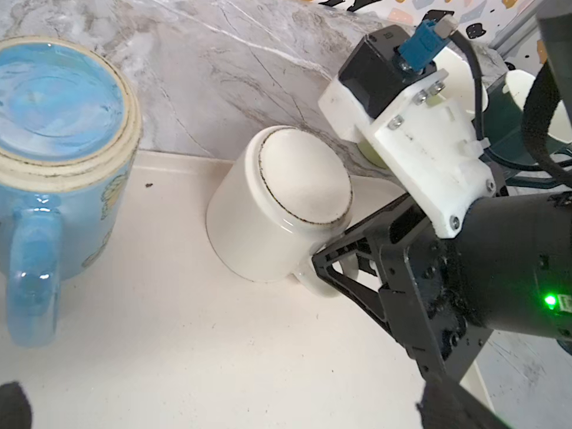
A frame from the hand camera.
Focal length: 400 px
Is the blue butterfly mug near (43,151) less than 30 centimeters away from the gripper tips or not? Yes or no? Yes
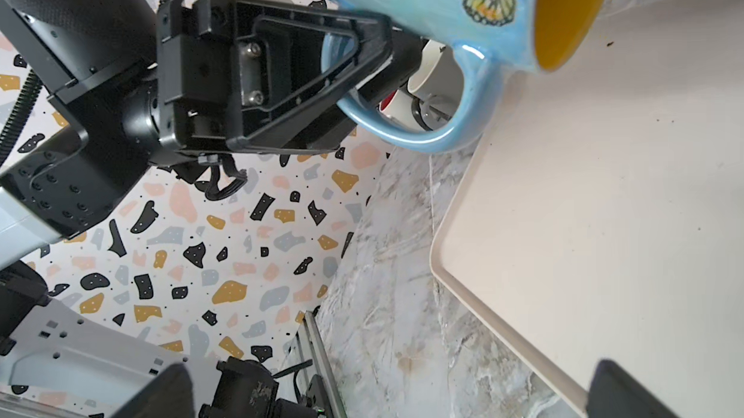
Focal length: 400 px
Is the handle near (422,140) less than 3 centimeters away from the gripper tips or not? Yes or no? No
